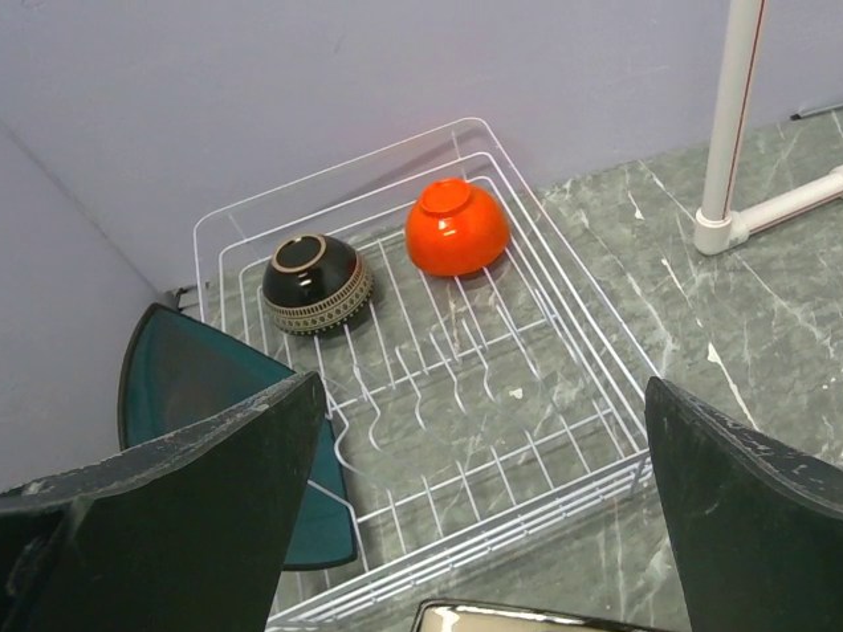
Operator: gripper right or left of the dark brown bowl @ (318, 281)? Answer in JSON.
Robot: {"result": "right"}
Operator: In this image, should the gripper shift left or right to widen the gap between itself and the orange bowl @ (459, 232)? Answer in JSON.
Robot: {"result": "right"}
